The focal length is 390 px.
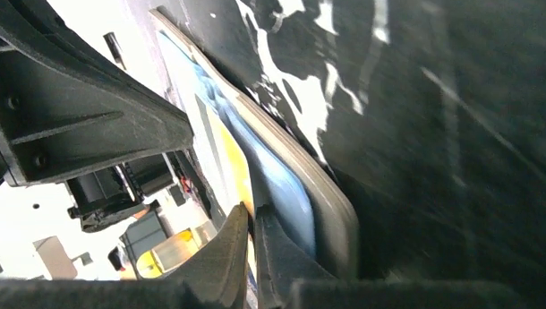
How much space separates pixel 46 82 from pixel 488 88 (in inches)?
6.88

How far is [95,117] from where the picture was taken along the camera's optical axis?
0.572 feet

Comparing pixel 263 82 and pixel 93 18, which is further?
pixel 93 18

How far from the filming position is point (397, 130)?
0.205 ft

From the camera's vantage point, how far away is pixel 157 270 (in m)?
0.906

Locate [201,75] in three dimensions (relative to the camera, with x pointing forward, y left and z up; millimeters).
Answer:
(150, 28, 30)

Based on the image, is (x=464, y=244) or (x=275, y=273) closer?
(x=464, y=244)

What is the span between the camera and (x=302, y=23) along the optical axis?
7.3 centimetres

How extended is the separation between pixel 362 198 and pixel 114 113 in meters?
0.134

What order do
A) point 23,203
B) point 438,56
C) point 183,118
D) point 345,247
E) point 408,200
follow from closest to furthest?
point 438,56
point 408,200
point 345,247
point 183,118
point 23,203

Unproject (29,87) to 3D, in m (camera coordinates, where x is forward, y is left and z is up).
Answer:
(0.166, 0.107, 0.030)

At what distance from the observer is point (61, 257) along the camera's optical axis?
1.076 metres

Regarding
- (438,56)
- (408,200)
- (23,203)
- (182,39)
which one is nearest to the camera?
(438,56)

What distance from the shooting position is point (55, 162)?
0.605 ft

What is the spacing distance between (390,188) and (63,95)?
15.5cm

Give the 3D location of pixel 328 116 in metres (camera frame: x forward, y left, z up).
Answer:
(0.082, -0.012, 0.008)

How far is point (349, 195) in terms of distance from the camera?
0.090 metres

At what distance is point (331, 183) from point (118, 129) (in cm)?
12.7

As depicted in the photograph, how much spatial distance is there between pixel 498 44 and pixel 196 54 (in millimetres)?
121

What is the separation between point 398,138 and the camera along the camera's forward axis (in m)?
0.063

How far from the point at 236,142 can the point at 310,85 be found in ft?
0.205

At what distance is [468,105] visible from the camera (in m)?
0.048

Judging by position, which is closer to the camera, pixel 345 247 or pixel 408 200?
pixel 408 200
